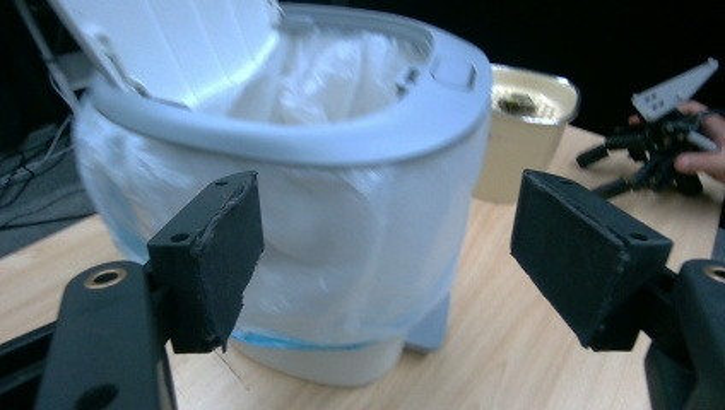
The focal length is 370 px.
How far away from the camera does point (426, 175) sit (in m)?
0.157

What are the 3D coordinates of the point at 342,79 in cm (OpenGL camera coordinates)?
(-1.5, 9.7, -28.6)

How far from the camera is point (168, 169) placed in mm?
164

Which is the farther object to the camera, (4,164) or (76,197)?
(4,164)

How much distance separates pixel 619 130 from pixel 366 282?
516 mm

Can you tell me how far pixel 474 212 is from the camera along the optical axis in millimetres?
484

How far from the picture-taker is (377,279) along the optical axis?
0.189m

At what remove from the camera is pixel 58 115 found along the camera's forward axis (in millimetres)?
1799

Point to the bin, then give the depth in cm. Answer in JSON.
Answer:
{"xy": [300, 180], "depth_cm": 15.1}

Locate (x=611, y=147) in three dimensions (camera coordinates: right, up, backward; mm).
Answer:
(356, 83, -527)

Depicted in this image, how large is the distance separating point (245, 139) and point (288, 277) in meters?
0.076

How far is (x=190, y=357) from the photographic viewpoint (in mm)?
331

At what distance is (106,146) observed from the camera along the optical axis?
170mm

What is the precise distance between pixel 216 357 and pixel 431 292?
218 mm

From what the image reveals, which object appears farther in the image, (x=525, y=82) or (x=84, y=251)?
(x=525, y=82)

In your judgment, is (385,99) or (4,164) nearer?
(385,99)

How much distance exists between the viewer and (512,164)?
0.451 metres

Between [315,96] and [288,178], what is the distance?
0.524 feet
